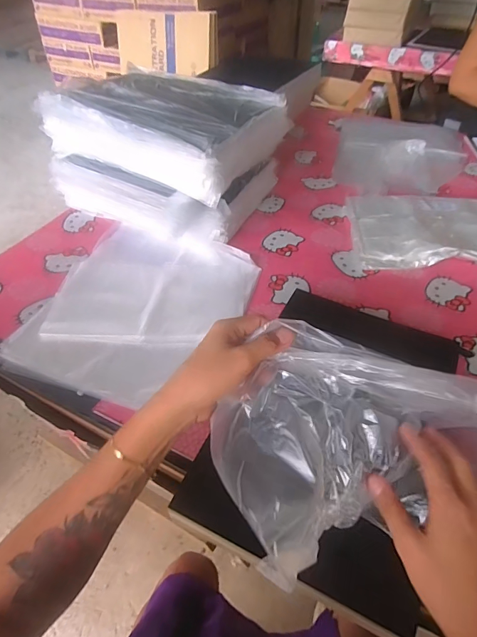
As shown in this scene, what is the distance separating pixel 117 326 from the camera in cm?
65.4

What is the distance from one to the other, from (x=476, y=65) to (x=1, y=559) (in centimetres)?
147.8

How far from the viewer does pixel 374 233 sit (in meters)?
0.82

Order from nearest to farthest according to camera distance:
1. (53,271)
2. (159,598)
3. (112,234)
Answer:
(159,598) → (53,271) → (112,234)

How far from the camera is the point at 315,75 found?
1293 millimetres

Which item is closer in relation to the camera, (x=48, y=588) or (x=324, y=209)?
(x=48, y=588)

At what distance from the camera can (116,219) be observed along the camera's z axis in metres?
0.86

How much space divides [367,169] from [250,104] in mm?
371

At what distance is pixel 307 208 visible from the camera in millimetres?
927

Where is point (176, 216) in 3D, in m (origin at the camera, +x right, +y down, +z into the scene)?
(-0.109, -0.181, 0.710)

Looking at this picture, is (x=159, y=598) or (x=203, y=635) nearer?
(x=203, y=635)

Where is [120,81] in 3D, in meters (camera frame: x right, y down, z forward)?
(-0.256, -0.514, 0.869)

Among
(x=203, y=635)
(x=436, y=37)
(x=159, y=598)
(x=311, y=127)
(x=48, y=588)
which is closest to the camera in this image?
(x=48, y=588)

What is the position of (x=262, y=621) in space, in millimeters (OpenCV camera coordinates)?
(67, 853, 1128)

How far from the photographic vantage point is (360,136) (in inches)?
47.52

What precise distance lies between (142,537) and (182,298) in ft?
3.01

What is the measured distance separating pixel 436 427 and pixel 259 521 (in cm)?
20.7

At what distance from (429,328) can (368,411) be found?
13.83 inches

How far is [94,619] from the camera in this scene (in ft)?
3.71

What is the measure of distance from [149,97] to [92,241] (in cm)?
31.4

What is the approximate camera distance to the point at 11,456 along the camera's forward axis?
146.9 centimetres

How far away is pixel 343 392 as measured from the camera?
375mm

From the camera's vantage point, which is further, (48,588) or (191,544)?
(191,544)
